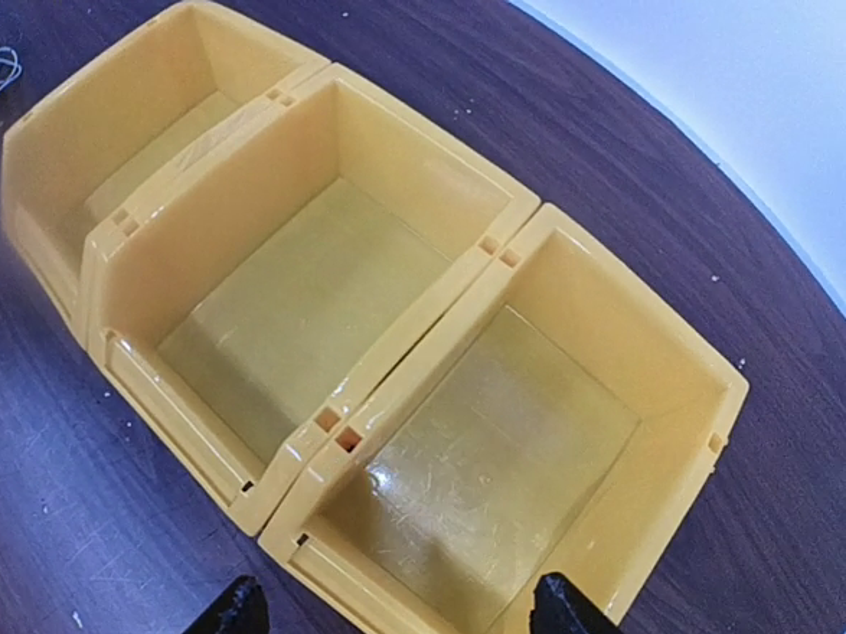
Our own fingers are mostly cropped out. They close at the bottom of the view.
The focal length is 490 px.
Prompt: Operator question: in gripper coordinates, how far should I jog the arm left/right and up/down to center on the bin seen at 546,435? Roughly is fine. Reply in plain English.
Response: In the end effector's frame, pointing the fingers straight at the bin seen at 546,435 calls for a shift of 8 cm to the right and 5 cm down.

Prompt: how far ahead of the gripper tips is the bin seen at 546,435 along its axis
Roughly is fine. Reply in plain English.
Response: The gripper's remaining advance to be level with the bin seen at 546,435 is 14 cm.

